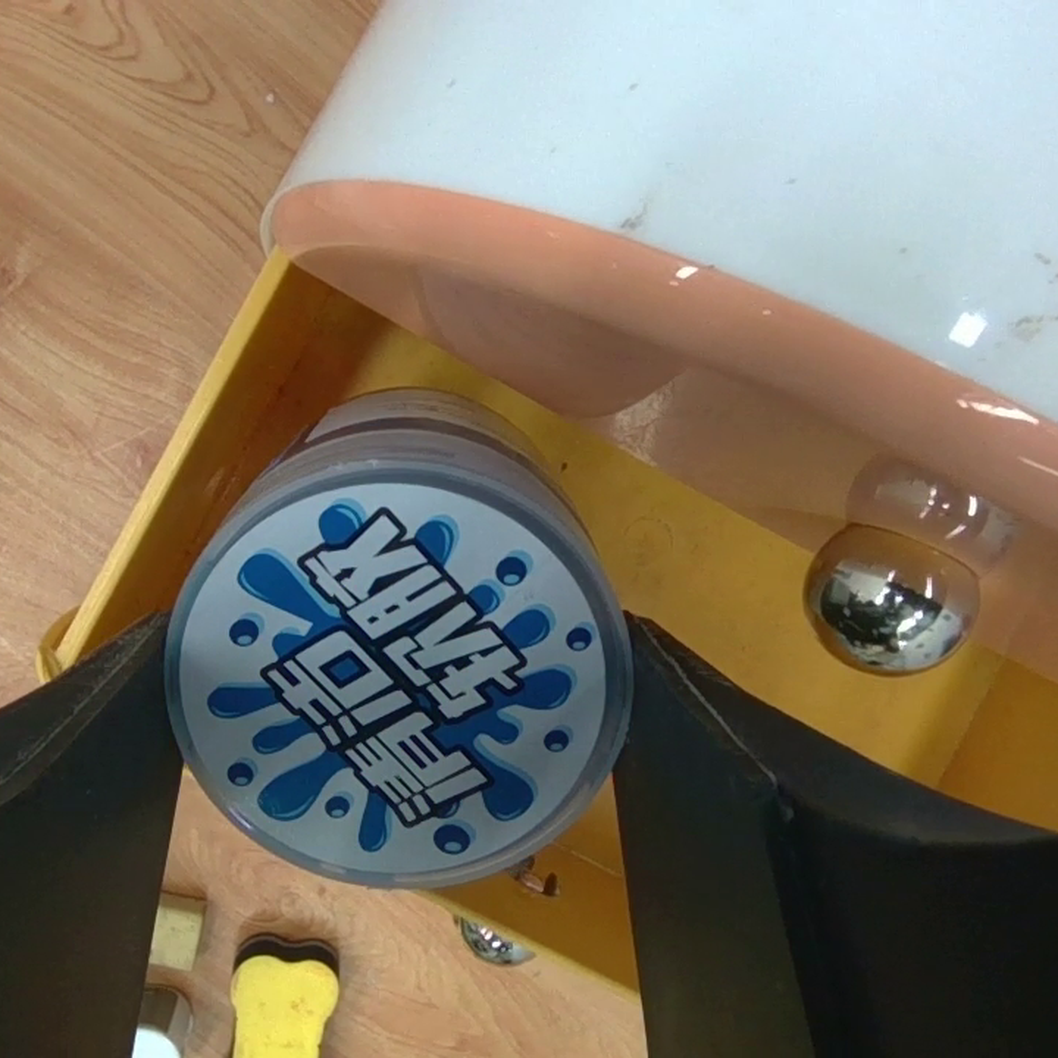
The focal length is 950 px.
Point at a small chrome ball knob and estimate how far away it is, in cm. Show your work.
Pixel: (891, 597)
Edges: (858, 669), (915, 540)
Size in pixels = √((915 - 858)² + (669 - 540)²) = 141 px
Actual size ≈ 2.0 cm
Distance from the camera = focal length · actual size / size in pixels = 950 · 2.0 / 141 = 13.5 cm
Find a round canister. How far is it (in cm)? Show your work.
Pixel: (400, 651)
Edges: (248, 489), (563, 826)
Size in pixels = √((563 - 248)² + (826 - 489)²) = 461 px
Actual size ≈ 6.3 cm
Distance from the camera = focal length · actual size / size in pixels = 950 · 6.3 / 461 = 13.0 cm
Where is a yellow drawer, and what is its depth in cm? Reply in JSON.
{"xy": [969, 725], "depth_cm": 25.4}
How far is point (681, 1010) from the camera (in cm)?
10.1
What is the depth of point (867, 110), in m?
0.097
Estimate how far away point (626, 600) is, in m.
0.246
